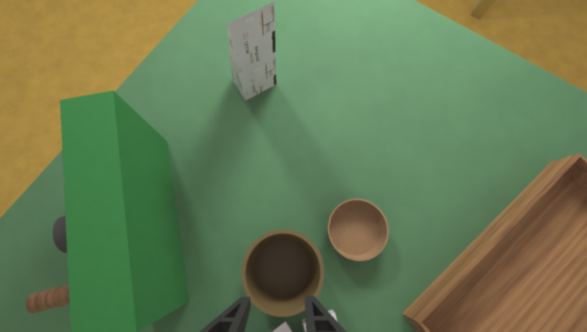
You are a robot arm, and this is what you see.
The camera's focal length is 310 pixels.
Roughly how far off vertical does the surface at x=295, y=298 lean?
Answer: 8 degrees
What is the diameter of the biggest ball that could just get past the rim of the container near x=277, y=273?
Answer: 6.1 cm
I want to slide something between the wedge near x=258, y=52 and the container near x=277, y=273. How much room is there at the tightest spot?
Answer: 14.9 cm
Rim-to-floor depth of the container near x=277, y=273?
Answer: 4.7 cm
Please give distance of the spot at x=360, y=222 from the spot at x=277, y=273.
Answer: 9.7 cm
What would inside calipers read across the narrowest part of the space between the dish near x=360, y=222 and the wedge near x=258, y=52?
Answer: 15.2 cm
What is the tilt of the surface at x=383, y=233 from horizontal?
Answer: 78 degrees
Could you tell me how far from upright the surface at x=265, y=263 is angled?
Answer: 90 degrees
